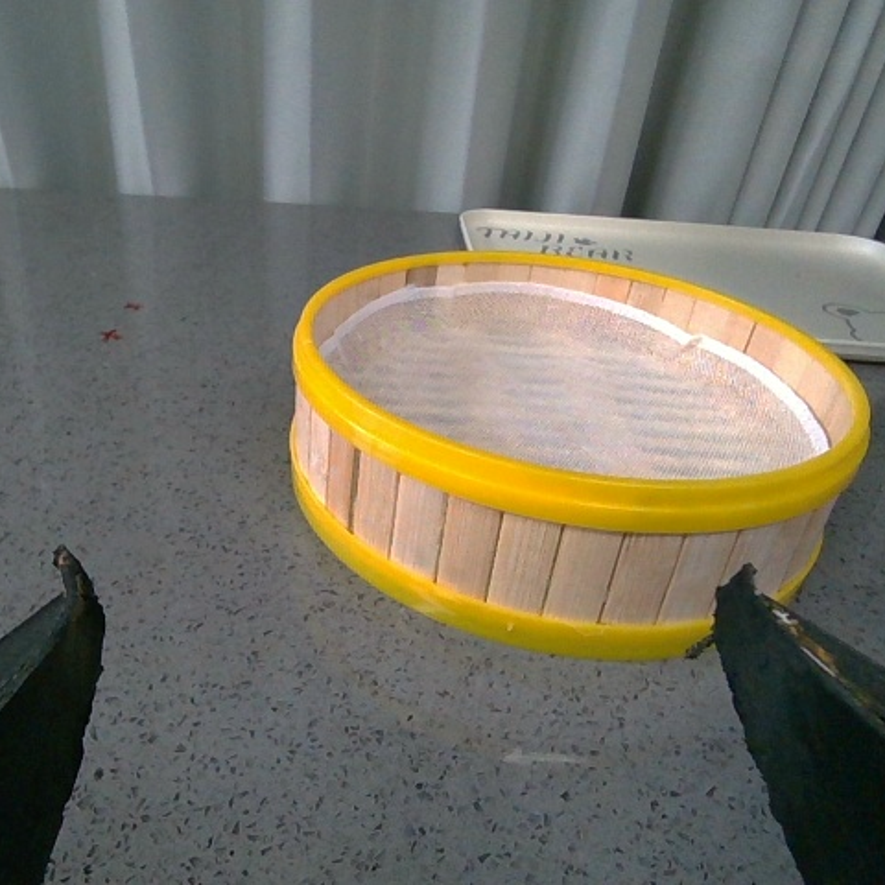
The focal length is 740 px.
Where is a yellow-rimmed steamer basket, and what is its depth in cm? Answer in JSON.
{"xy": [578, 487], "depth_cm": 20.6}
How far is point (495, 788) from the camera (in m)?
0.20
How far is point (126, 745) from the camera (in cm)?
20.1
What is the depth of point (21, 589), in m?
0.25
